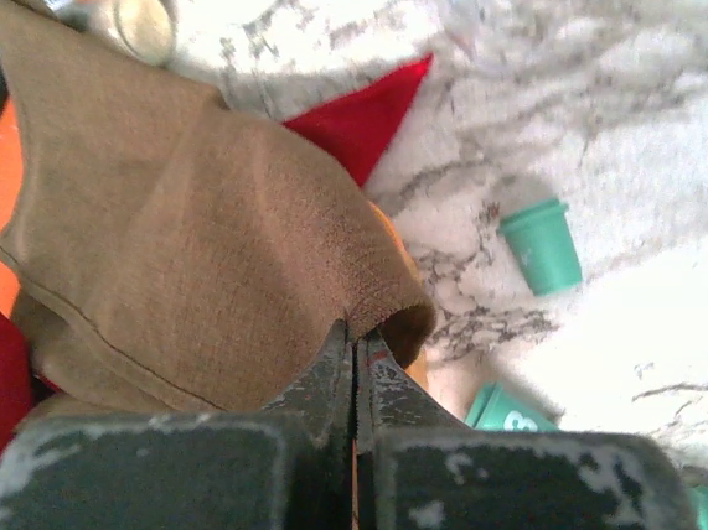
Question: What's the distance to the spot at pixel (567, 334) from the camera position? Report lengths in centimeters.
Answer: 24.0 cm

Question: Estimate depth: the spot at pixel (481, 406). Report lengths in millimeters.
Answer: 223 mm

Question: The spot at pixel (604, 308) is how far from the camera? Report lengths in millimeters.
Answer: 234 mm

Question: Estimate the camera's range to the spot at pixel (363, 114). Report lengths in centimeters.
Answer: 29.5 cm

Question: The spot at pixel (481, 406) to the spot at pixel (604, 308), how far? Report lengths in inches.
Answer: 3.1 in

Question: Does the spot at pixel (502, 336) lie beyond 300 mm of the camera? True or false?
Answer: false

